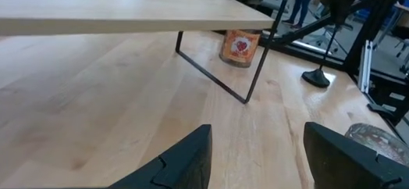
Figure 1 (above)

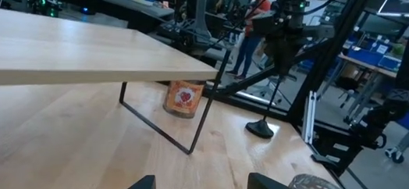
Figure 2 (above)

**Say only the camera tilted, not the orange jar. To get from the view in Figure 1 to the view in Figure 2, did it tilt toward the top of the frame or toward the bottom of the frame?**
toward the top of the frame

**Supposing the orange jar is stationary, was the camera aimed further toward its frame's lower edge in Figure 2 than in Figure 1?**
no

